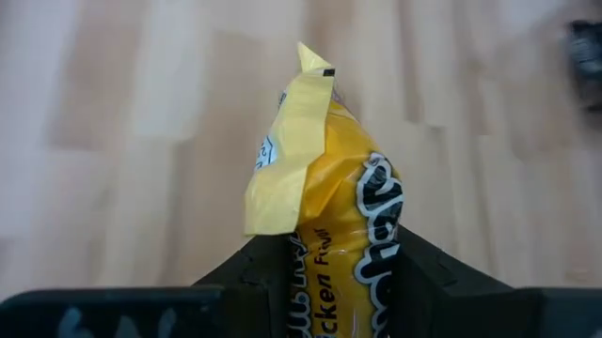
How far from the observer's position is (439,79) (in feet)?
1.022

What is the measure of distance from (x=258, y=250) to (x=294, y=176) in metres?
0.022

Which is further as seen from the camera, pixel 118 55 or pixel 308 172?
pixel 118 55

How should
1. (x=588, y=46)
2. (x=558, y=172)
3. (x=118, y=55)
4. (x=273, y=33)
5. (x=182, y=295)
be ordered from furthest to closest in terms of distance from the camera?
(x=588, y=46), (x=558, y=172), (x=273, y=33), (x=118, y=55), (x=182, y=295)

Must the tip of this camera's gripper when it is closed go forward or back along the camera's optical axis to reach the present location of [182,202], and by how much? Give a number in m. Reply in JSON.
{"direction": "forward", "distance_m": 0.089}

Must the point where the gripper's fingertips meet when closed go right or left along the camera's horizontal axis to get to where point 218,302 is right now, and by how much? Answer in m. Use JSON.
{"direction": "left", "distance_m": 0.020}

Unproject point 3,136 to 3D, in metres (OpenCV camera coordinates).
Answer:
(-0.174, -0.020, 0.175)

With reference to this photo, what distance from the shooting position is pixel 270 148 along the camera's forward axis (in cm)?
8.2

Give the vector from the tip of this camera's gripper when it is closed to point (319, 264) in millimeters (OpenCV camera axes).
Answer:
(-6, 4, -35)

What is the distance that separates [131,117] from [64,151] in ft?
0.141

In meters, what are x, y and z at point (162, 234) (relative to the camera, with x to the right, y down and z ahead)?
(-0.089, 0.039, 0.191)

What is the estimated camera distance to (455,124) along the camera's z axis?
0.302m

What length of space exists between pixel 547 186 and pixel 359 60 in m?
0.248

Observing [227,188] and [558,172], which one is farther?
[558,172]

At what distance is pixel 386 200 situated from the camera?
73 millimetres

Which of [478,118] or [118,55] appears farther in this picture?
[478,118]

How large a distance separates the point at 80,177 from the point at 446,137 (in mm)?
298

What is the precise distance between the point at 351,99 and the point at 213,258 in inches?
6.74

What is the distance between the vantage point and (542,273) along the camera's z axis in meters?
0.291

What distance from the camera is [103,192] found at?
0.607 ft

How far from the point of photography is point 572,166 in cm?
34.9

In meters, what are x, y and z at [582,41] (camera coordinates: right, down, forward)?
(0.354, -0.165, 0.383)

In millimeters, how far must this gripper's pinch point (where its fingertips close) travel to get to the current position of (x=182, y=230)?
124

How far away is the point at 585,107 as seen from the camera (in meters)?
0.380

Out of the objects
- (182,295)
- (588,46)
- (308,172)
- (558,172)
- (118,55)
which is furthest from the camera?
(588,46)

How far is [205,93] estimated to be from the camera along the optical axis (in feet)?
0.732

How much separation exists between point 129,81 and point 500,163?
34.3 centimetres
